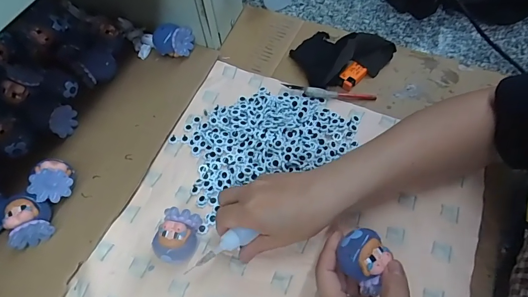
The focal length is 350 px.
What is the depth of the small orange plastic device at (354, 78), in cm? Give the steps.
Edge pixels: (361, 65), (342, 88)
Real size parallel to the image plane ≈ 4.0 cm
Apparent size = √((361 − 342)² + (88 − 65)²) = 30 px
Distance from the camera = focal length × real size ÷ apparent size = 350 × 4.0 ÷ 30 = 46.7 cm
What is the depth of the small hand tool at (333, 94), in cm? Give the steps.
Edge pixels: (283, 85), (376, 97)
Real size parallel to the image plane ≈ 12.3 cm
Apparent size = √((376 − 283)² + (97 − 85)²) = 94 px
Distance from the camera = focal length × real size ÷ apparent size = 350 × 12.3 ÷ 94 = 45.8 cm
